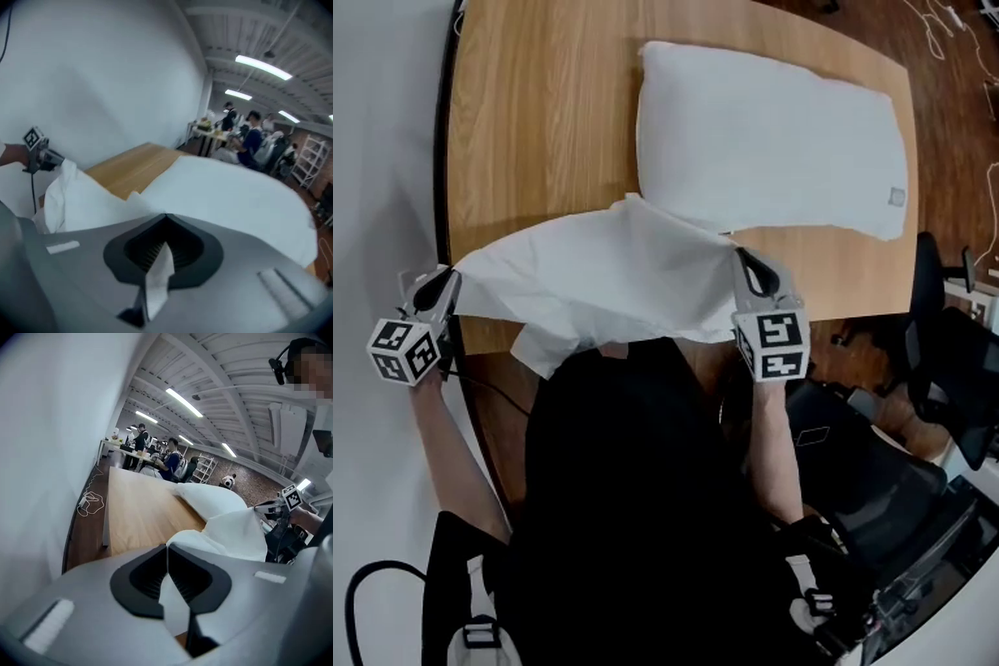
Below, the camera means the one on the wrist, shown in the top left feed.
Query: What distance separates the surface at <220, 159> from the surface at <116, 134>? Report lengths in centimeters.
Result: I'd say 175 cm.
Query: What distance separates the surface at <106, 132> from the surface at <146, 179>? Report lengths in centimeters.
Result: I'd say 68 cm.
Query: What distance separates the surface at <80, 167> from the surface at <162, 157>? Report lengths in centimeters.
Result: I'd say 68 cm.
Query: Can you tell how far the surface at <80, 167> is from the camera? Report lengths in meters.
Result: I'd estimate 0.66 m.
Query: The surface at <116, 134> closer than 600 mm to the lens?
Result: No.
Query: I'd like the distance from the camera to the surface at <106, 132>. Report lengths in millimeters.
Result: I'd say 781 mm.
